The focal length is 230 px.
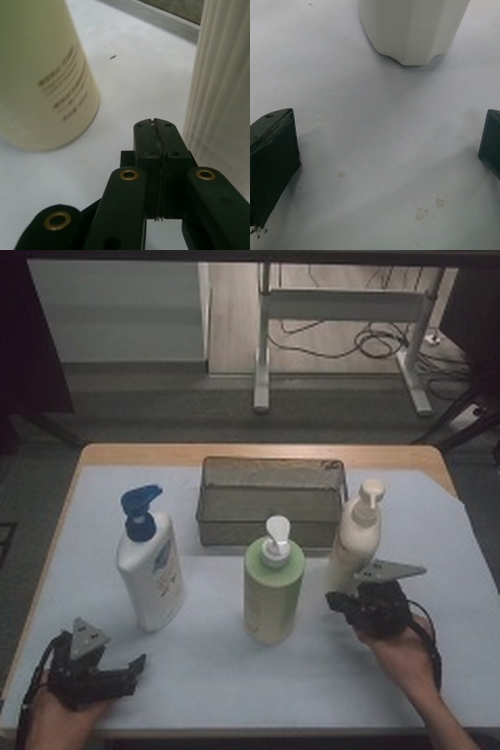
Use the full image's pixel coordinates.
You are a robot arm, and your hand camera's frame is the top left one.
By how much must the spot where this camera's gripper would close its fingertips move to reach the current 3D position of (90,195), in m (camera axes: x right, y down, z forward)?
(-0.034, 0.037, 0.029)

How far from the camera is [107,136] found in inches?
6.32

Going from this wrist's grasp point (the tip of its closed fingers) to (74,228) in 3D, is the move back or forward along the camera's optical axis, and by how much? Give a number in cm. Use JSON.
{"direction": "back", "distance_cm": 5.8}

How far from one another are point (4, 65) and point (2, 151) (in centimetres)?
9.2

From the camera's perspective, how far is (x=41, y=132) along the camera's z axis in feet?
0.46

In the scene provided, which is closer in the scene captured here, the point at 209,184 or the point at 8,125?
the point at 209,184

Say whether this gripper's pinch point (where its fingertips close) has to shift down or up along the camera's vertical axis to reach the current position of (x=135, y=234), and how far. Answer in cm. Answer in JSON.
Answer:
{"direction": "down", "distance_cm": 1.8}

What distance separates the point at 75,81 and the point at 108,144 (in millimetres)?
49

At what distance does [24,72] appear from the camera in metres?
0.10

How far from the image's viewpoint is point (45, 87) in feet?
0.38

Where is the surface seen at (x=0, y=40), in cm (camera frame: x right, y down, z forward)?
(-4.7, -3.2, 8.8)

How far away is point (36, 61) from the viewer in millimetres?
104

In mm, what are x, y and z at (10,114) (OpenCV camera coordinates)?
(-59, -6, 119)

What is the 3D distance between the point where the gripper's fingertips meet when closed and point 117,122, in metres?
0.06

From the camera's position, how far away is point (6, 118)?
0.12 metres

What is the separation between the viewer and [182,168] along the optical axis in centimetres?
7.6

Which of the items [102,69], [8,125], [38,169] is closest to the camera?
[8,125]

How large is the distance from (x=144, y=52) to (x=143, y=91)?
0.04m

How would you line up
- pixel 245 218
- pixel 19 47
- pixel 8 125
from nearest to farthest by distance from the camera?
pixel 245 218
pixel 19 47
pixel 8 125

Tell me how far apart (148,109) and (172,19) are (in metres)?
0.11

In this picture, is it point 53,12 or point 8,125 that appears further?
point 8,125

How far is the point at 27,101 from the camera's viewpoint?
11.5 centimetres

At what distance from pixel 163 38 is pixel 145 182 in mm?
170

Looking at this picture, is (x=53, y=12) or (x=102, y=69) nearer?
(x=53, y=12)

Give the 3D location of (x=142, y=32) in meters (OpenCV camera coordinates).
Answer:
(0.016, -0.087, 0.212)

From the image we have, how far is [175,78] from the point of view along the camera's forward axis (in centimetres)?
17.9

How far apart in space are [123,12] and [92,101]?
125 millimetres
